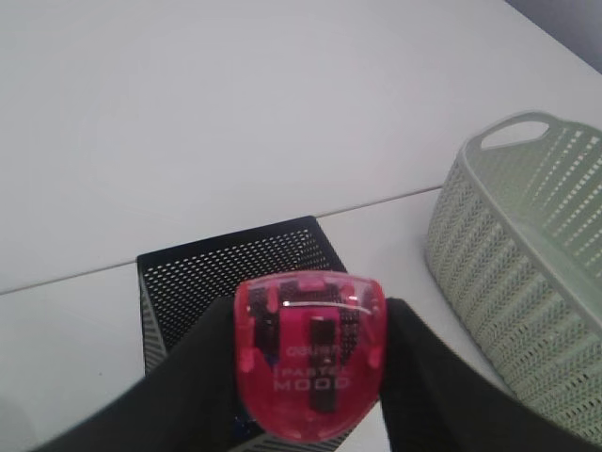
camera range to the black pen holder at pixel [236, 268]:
7.1 in
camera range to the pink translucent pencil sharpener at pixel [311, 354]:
4.1 in
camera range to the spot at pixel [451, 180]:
11.0 in
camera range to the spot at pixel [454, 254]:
11.2 in
